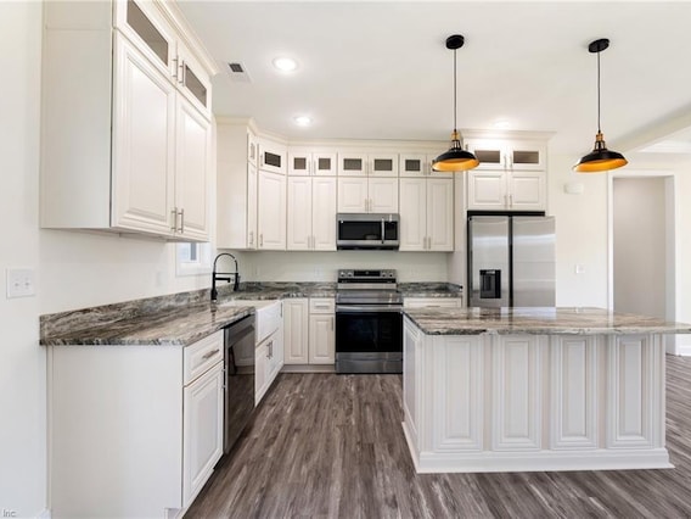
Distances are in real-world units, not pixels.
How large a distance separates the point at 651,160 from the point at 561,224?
1.43 meters

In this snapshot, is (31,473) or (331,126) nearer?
(31,473)

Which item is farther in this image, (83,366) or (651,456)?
(651,456)

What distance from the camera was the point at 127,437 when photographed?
1530mm

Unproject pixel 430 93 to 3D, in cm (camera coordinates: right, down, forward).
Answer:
(73, -141, 276)

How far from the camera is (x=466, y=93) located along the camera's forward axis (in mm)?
2746

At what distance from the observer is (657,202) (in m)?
4.48

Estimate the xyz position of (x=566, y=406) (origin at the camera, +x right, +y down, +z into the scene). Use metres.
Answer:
(1.32, 0.88, 1.89)

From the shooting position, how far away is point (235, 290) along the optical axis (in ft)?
12.3

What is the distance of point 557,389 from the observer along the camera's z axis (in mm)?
1877

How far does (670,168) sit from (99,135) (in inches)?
238

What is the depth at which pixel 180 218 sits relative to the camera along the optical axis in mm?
2037

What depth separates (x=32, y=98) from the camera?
1503 millimetres

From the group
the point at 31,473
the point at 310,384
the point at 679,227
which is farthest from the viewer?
the point at 679,227

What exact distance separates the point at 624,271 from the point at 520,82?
4.06 meters

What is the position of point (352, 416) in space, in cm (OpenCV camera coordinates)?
(6, 125, 263)

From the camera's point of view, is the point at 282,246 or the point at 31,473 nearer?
the point at 31,473

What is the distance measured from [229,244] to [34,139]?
2070 mm

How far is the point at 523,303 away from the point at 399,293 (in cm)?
133

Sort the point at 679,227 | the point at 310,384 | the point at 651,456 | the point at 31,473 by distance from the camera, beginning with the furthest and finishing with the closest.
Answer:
the point at 679,227 → the point at 310,384 → the point at 651,456 → the point at 31,473

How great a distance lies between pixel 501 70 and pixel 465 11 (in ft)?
2.36

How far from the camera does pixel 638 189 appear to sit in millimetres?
4713

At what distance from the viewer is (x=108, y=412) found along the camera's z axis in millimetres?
1531
